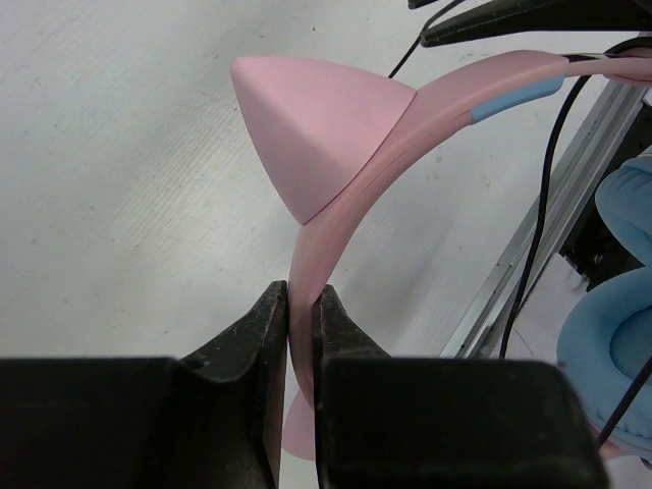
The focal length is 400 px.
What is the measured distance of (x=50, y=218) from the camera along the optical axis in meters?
0.263

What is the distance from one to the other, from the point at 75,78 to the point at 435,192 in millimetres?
289

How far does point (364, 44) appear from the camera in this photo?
1.101 ft

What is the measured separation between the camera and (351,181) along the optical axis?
0.106m

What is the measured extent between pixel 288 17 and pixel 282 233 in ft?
0.565

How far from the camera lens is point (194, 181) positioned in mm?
292

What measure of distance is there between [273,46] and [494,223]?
25.0 centimetres

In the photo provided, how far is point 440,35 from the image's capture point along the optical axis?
0.519ft

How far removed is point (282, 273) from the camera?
0.312 meters

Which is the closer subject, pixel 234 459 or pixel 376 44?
pixel 234 459

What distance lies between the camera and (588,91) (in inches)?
16.22

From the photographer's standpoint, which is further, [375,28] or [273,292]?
[375,28]

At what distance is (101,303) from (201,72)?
18.0 cm

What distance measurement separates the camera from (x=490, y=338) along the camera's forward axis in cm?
36.8

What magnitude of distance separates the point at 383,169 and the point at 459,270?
285 mm

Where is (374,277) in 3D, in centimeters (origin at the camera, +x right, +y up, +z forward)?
(4.7, -2.4, 33.6)

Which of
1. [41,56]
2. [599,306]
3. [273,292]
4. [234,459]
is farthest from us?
[41,56]

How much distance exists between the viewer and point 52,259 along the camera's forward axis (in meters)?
0.263

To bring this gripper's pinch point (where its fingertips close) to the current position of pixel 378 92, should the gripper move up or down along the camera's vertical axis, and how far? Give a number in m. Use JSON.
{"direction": "up", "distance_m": 0.058}

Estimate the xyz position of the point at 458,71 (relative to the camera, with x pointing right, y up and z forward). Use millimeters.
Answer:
(38, 47, 107)

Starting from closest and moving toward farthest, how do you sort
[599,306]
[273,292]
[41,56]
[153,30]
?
[273,292], [599,306], [41,56], [153,30]

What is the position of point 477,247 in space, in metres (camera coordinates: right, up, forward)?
(0.146, 0.001, 0.367)

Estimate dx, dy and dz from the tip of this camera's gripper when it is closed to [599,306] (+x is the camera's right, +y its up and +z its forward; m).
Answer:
(0.131, -0.009, 0.027)

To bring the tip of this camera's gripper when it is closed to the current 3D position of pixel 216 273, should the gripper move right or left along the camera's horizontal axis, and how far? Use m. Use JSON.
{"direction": "left", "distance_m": 0.070}

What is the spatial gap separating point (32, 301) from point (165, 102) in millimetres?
162

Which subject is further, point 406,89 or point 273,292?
point 273,292

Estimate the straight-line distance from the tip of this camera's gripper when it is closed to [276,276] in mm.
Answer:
163
